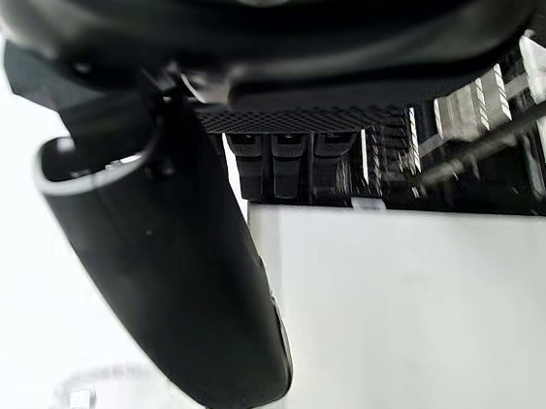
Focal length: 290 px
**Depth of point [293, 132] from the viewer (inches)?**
approx. 3.4 inches

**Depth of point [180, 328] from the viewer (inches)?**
approx. 2.6 inches

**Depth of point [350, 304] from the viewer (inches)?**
approx. 16.6 inches

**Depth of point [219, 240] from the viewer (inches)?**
approx. 2.4 inches

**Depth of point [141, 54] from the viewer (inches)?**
approx. 1.8 inches

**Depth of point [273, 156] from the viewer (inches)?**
approx. 5.6 inches

